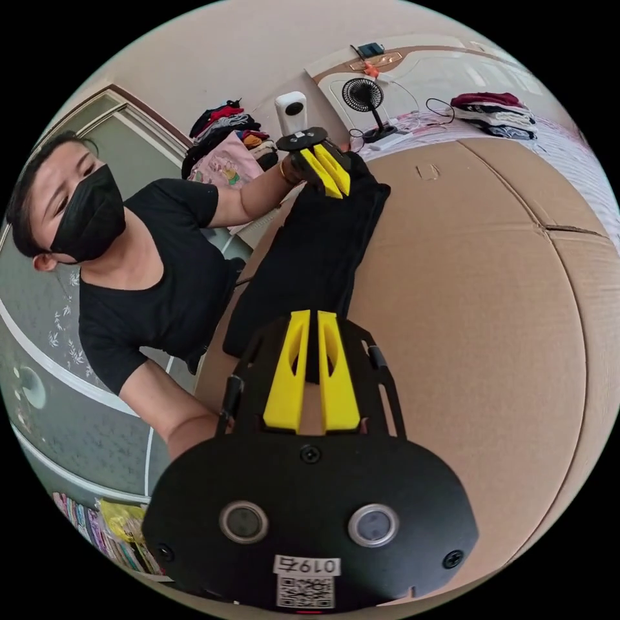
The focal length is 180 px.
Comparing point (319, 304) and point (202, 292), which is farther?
point (202, 292)

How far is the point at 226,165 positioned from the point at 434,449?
140.49 inches

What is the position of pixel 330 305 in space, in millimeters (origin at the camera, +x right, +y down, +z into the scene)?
(71, -35, 515)

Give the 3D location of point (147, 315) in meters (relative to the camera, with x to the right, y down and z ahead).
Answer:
(-0.699, -0.009, 0.615)

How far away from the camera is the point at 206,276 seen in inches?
34.31

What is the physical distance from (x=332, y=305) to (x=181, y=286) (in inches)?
28.57

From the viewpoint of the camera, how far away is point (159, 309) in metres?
0.661

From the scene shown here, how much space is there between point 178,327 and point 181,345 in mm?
128

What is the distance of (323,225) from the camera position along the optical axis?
0.738m

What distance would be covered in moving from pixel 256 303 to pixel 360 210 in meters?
0.574

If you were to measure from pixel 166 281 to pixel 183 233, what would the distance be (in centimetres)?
26.1

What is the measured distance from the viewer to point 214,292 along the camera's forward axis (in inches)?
36.85

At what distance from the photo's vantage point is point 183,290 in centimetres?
76.0

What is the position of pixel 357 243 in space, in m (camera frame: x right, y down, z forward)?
(0.174, -0.253, 0.575)

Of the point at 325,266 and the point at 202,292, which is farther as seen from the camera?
the point at 202,292

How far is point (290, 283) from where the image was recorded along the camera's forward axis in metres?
0.661

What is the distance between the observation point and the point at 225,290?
1026 millimetres

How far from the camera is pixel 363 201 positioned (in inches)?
26.63

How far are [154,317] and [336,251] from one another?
82.4 cm

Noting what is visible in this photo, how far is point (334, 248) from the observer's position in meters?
0.625
